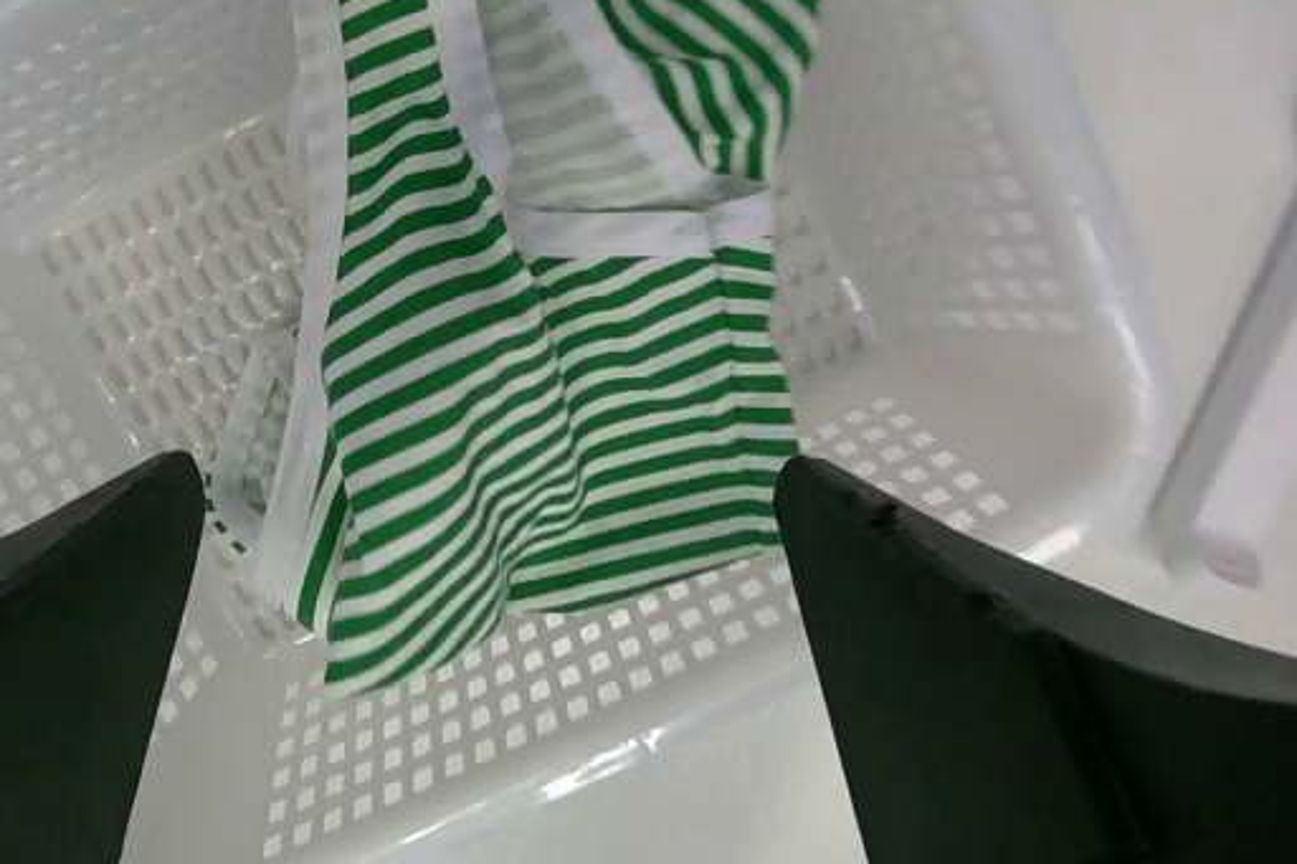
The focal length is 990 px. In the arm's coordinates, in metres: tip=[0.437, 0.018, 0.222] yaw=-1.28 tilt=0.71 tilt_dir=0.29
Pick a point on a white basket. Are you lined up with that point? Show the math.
White basket: pixel (1118, 312)
Spot straight below the gripper: (499, 357)
Gap right in the image ≈ 0.165 m
Gap up in the image ≈ 0.012 m
Image right, in the arm's axes = (cos(yaw), sin(yaw)) = (cos(-1.28), sin(-1.28)) = (0.287, -0.958)
Image up, in the arm's axes = (-sin(yaw), cos(yaw)) = (0.958, 0.287)
Move = gap right * image right + gap up * image up = 0.165 * (0.287, -0.958) + 0.012 * (0.958, 0.287) = (0.059, -0.155) m
Goal = tip + move = (0.437, 0.018) + (0.059, -0.155) = (0.496, -0.137) m
Length of the move = sqrt(0.059^2 + (-0.155)^2) = 0.166 m
Lined up (within 0.02 m)? 0.166 >= 0.02, so no
